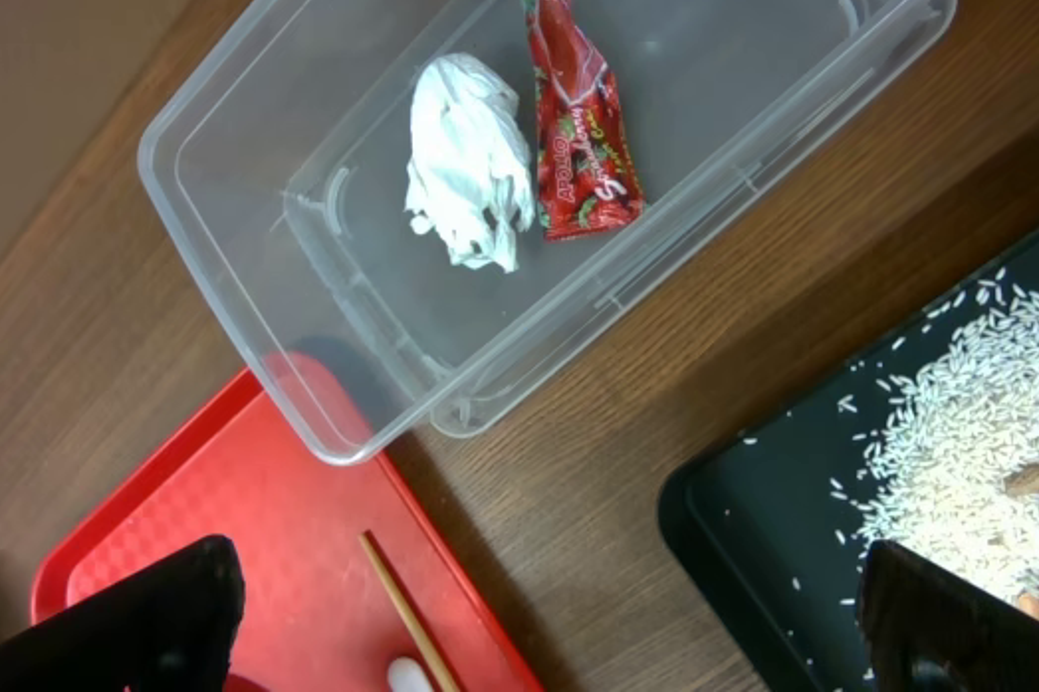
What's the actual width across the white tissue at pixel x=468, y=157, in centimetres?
5.9 centimetres
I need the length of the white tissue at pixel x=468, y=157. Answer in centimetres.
10.0 centimetres
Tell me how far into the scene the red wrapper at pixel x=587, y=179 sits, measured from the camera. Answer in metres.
0.302 metres
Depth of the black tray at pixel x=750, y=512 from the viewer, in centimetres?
30.6 centimetres
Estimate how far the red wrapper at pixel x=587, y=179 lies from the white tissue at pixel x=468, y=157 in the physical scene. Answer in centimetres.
6.2 centimetres
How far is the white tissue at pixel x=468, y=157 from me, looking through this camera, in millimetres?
317 millimetres
